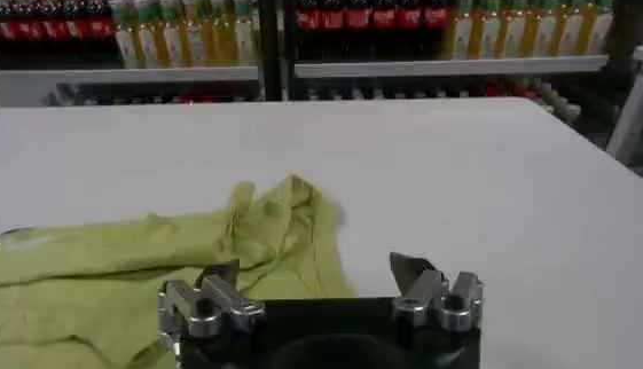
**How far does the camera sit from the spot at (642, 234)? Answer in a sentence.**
Along the camera's viewing axis, the spot at (642, 234) is 0.362 meters out.

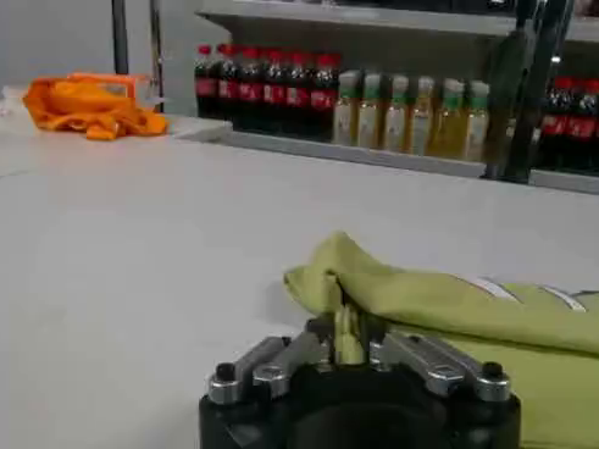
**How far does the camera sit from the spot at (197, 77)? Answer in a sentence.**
Along the camera's viewing axis, the spot at (197, 77) is 1.210 meters out.

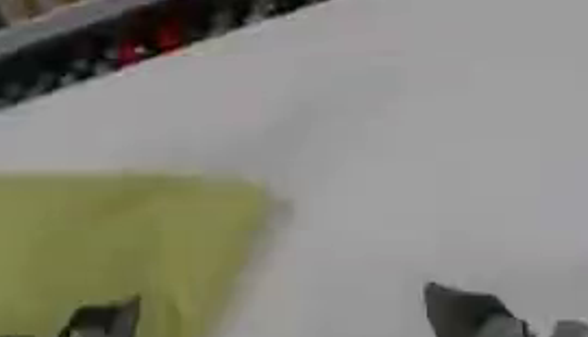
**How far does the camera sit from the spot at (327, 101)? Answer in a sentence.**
Along the camera's viewing axis, the spot at (327, 101) is 0.478 meters out.

